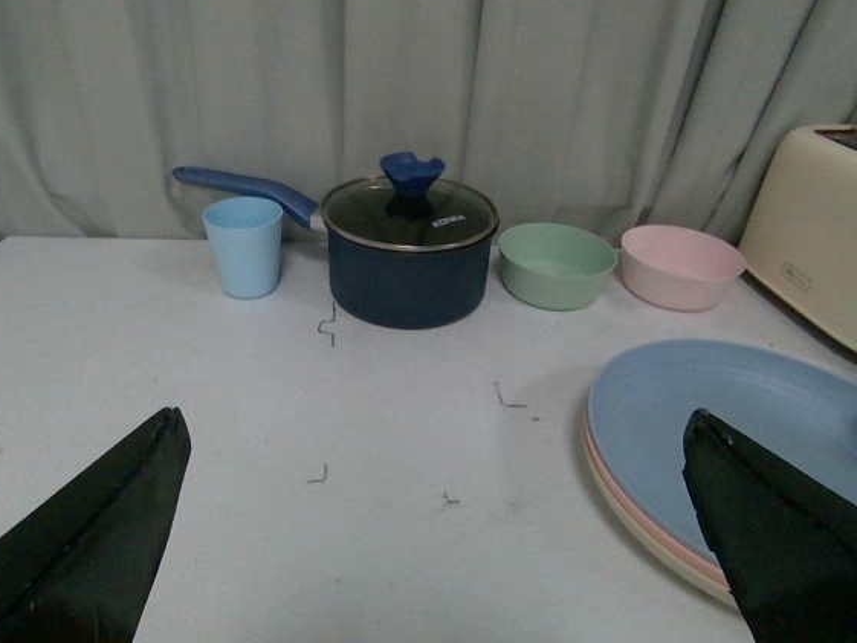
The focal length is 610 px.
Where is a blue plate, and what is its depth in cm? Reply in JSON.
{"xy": [793, 407], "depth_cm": 46.5}
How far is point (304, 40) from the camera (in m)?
0.574
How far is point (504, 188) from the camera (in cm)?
66.7
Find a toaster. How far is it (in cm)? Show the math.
Pixel: (798, 246)
Edges: (798, 129), (798, 312)
Size in pixels = 312 - 129 = 183 px
Physical size ≈ 18.5 cm
Depth = focal length * physical size / size in pixels = 610 * 18.5 / 183 = 61.7 cm
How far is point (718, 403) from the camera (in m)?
0.474
